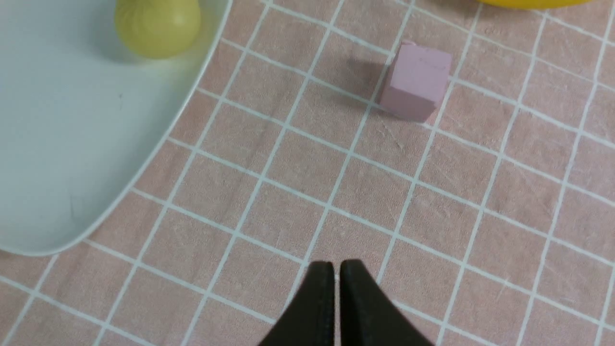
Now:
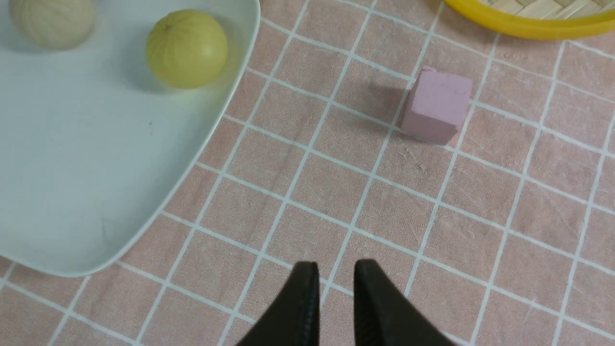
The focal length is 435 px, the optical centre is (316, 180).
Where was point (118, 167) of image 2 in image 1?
[84, 142]
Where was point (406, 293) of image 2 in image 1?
[381, 272]
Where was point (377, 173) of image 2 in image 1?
[355, 150]
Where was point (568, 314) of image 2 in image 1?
[539, 292]
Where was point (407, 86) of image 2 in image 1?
[387, 61]
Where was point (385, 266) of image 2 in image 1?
[361, 246]
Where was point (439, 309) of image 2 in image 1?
[414, 287]
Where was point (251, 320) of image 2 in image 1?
[225, 300]
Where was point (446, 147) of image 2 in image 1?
[424, 124]
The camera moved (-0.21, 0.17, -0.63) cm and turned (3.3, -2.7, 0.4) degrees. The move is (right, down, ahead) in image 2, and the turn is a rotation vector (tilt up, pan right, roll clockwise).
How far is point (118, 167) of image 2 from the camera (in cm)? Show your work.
In image 1: (84, 142)
Lens distortion: small
Corrected for the turn = (84, 142) rotated by (-3.3, 2.7, -0.4) degrees = (110, 169)
Parallax in x = 110 - 118 = -8 px, too small to triangulate
Depth ≈ 29.7 cm
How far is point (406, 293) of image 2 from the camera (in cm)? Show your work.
In image 1: (381, 272)
Lens distortion: small
Corrected for the turn = (381, 272) rotated by (-3.3, 2.7, -0.4) degrees = (404, 299)
Parallax in y = 299 - 293 = 6 px, too small to triangulate
Depth ≈ 28.1 cm
